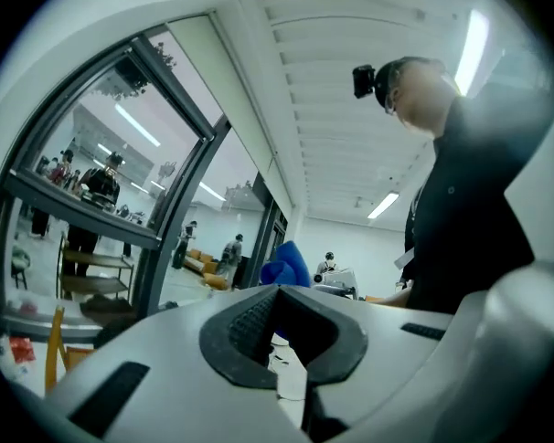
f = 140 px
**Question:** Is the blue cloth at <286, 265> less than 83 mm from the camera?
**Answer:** no

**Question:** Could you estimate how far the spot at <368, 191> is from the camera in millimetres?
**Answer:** 2509 mm

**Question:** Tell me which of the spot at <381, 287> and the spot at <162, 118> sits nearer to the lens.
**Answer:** the spot at <162, 118>

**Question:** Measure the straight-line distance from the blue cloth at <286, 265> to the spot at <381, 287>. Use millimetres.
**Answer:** 4531 mm

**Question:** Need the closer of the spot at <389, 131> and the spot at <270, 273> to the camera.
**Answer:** the spot at <270, 273>

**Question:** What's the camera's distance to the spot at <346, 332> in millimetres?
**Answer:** 46 mm

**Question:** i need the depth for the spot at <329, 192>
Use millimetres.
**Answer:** 2980 mm

